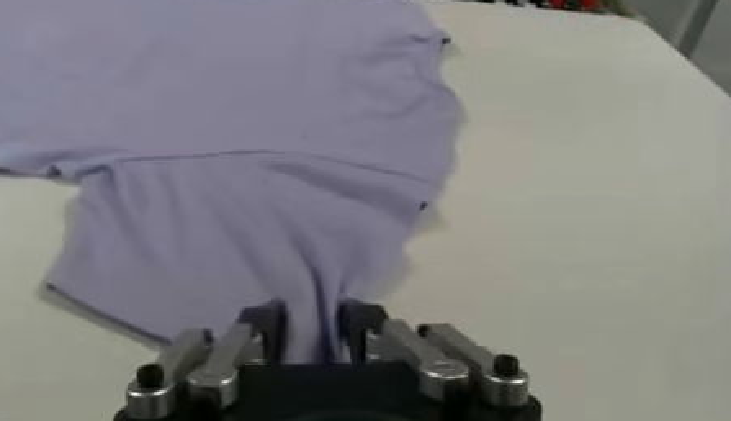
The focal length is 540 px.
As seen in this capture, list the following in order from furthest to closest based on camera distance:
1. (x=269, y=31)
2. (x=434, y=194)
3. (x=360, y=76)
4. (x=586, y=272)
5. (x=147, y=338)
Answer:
1. (x=269, y=31)
2. (x=360, y=76)
3. (x=434, y=194)
4. (x=586, y=272)
5. (x=147, y=338)

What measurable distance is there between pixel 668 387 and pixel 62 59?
0.454 meters

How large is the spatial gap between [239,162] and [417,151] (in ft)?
0.381

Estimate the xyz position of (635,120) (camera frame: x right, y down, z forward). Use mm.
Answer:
(209, -69, 437)

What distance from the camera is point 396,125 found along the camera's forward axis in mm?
387

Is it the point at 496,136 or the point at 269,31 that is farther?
the point at 269,31

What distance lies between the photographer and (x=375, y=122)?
0.386 m

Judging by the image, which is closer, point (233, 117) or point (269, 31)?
point (233, 117)

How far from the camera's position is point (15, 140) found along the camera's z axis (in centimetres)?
31.9

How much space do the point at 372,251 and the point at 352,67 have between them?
8.97 inches

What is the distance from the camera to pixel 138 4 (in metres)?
0.531

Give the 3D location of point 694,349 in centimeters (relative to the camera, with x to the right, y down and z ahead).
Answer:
(14.6, 6.2, 24.8)

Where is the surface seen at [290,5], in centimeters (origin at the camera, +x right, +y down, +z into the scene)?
(-7.9, -21.2, 56.8)

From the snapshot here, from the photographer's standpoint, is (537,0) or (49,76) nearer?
(49,76)

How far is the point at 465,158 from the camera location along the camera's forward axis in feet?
1.182

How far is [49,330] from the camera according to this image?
0.211 metres

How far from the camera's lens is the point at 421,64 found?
0.472 m

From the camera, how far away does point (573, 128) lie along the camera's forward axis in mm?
413

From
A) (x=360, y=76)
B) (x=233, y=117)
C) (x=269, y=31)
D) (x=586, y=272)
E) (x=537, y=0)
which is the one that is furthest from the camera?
(x=537, y=0)

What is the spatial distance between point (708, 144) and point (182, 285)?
38.7 centimetres

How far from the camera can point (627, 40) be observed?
0.597 m

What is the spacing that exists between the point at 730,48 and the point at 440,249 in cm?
230.9

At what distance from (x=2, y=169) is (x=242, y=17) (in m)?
0.298
